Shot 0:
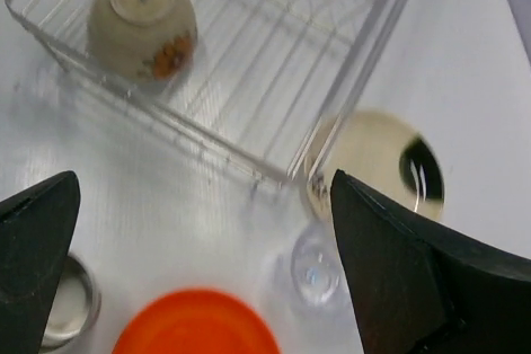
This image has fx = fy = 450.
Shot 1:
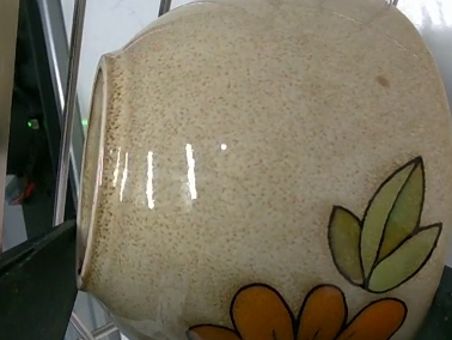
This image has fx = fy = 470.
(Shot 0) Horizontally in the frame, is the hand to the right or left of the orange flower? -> right
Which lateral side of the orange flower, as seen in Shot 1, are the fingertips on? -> left
